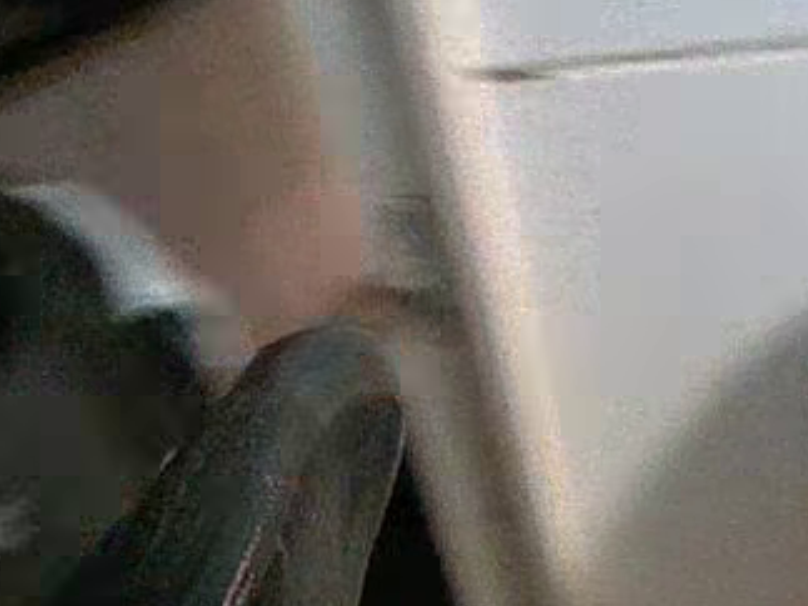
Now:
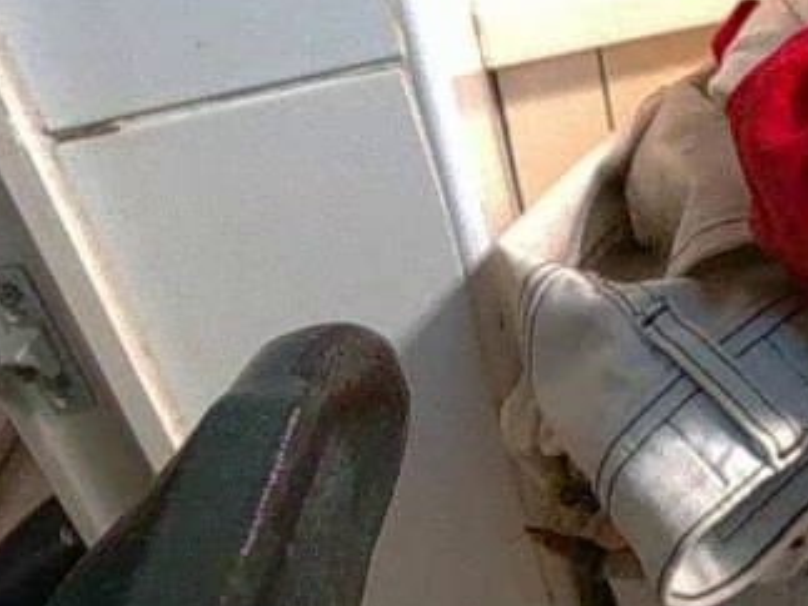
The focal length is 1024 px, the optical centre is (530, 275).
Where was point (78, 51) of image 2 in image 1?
out of view
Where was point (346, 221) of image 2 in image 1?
[750, 202]
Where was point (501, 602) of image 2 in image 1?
out of view
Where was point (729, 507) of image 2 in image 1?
out of view
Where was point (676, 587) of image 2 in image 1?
out of view
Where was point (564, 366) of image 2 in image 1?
out of view
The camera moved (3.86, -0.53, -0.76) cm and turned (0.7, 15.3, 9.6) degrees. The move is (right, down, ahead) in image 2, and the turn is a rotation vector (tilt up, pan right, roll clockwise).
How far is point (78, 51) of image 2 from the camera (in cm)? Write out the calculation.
Same point in image 1: out of view, so can't triangulate
Estimated depth ~ 29.6 cm
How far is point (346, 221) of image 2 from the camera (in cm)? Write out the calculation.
Same point in image 1: (750, 202)
Lens distortion: small
Without the rotation = (750, 202) rotated by (-0.7, -15.3, -9.6) degrees = (461, 204)
Parallax in x = 461 - 346 = 115 px
Pixels from centre = 461 - 530 = -69 px
Depth = (focal length * move right - pixels from centre * move ahead) / parallax = (1024 * 3.86 - (-69) * (-0.76)) / 115 = (3952.64 - 52.44) / 115 = 3900.2 / 115 = 33.9 cm
